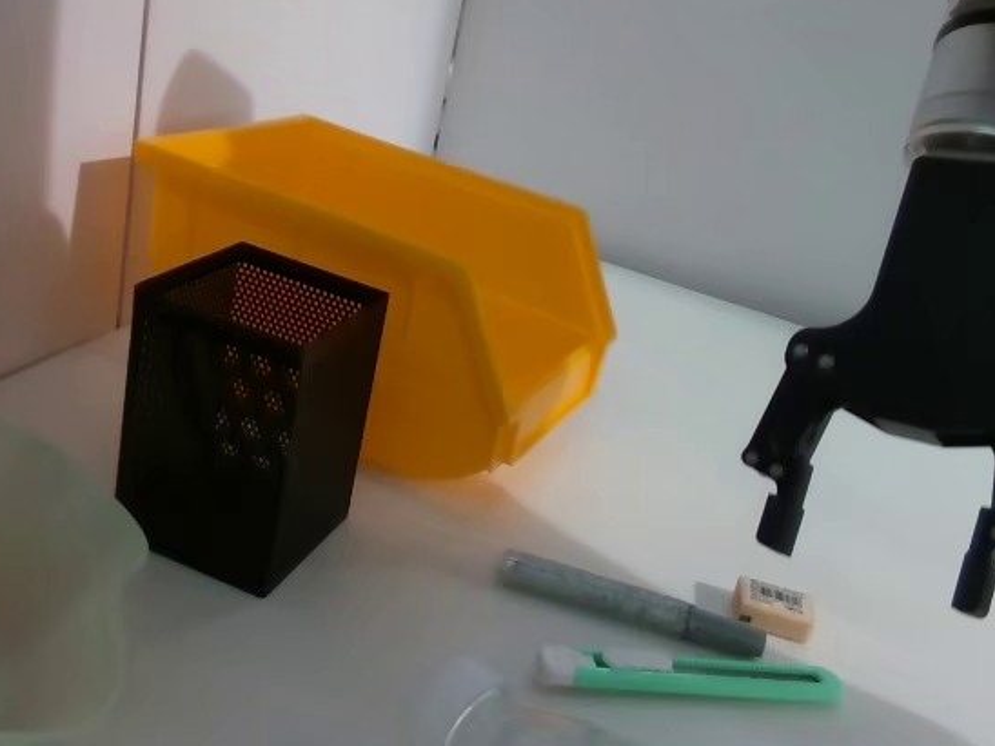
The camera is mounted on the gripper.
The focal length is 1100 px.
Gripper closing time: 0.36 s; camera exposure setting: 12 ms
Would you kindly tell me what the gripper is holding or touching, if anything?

The gripper does not appear to be holding or touching anything.

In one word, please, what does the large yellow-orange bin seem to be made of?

Plastic

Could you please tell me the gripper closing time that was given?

0.36 s

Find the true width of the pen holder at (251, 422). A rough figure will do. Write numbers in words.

ten centimetres

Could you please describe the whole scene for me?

A white surface holds a yellow-orange open bin, a black perforated holder, a grey marker-like cylinder, a small peach-coloured block with a barcode-like print and a green cutter-like tool. A pale, blurry container sits at the left edge and something clear is at the bottom. A black robotic gripper reaches in from the right, with light-coloured walls behind.

